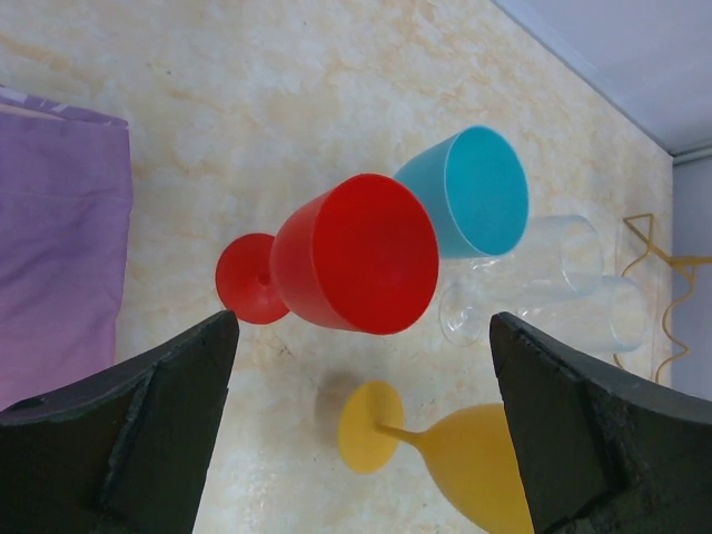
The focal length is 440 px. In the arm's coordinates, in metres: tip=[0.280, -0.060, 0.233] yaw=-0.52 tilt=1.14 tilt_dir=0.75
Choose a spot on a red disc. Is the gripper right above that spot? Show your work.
Red disc: at (246, 289)
Going straight down, the gripper lands at: (211, 336)
Offset right in the image ≈ 0.023 m
Offset up in the image ≈ 0.036 m
Image right, in the arm's axes = (cos(yaw), sin(yaw)) = (cos(-0.52), sin(-0.52)) = (0.868, -0.497)
Image up, in the arm's axes = (-sin(yaw), cos(yaw)) = (0.497, 0.868)
Move = offset right × image right + offset up × image up = 0.023 × (0.868, -0.497) + 0.036 × (0.497, 0.868) = (0.038, 0.020) m
New position = tip + move = (0.280, -0.060) + (0.038, 0.020) = (0.318, -0.040) m
Distance to move = √(0.038² + 0.020²) = 0.043 m
Lined up (within 0.02 m)? 0.043 ≥ 0.02, so no
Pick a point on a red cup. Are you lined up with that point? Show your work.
Red cup: at (349, 264)
Going straight down, the gripper lands at: (211, 336)
Offset right in the image ≈ 0.059 m
Offset up in the image ≈ 0.044 m
Image right, in the arm's axes = (cos(yaw), sin(yaw)) = (cos(-0.52), sin(-0.52)) = (0.868, -0.497)
Image up, in the arm's axes = (-sin(yaw), cos(yaw)) = (0.497, 0.868)
Move = offset right × image right + offset up × image up = 0.059 × (0.868, -0.497) + 0.044 × (0.497, 0.868) = (0.073, 0.009) m
New position = tip + move = (0.280, -0.060) + (0.073, 0.009) = (0.353, -0.051) m
Distance to move = √(0.073² + 0.009²) = 0.074 m
Lined up (within 0.02 m)? 0.074 ≥ 0.02, so no
